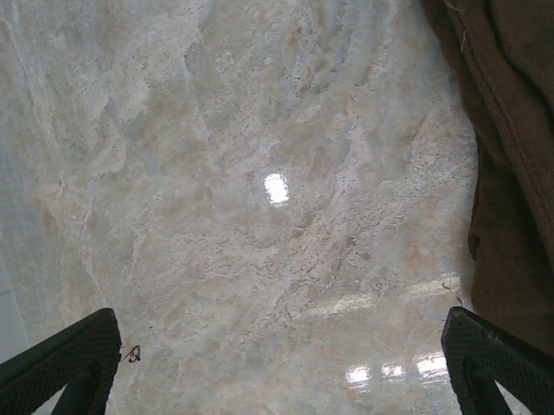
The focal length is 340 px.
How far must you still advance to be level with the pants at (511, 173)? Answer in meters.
In the gripper's forward direction, the gap from the tips to the pants at (511, 173) measures 0.097 meters.
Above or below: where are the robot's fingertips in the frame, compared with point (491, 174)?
The robot's fingertips appear below point (491, 174) in the frame.
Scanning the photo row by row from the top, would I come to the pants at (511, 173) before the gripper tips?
Yes.
